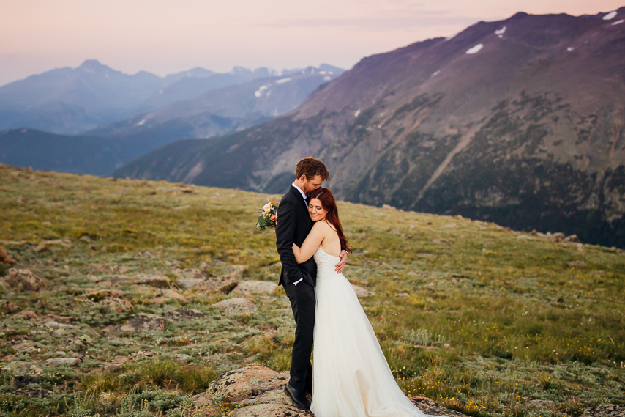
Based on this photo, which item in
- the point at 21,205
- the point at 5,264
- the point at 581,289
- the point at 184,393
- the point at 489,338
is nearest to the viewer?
the point at 184,393

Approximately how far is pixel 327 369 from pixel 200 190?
4042 centimetres

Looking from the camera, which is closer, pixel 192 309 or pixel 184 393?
pixel 184 393

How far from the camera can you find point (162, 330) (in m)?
10.9

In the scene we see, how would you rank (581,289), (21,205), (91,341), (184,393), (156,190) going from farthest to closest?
(156,190), (21,205), (581,289), (91,341), (184,393)

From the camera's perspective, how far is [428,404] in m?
7.18

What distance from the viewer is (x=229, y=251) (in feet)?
67.0

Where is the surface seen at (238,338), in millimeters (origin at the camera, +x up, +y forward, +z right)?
(-3604, 10449, -2053)

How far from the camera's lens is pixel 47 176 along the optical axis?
143 ft

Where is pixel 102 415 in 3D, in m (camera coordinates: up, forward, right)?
(-3.51, 6.33, -3.56)

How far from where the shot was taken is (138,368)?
8166 mm

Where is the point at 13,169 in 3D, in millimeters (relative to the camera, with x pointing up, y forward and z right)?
(4390, 44975, -34802)

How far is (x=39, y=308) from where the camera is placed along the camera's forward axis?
11.5 meters

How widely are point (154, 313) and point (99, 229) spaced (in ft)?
43.1

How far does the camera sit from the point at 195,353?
936 centimetres

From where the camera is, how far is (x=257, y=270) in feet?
58.8

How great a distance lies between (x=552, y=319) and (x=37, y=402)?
1540 cm

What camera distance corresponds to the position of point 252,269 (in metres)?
18.1

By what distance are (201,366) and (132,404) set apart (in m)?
2.00

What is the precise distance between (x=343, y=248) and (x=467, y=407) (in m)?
3.88

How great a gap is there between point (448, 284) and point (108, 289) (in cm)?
1419

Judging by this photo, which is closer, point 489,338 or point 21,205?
point 489,338

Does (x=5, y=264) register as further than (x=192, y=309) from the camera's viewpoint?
Yes
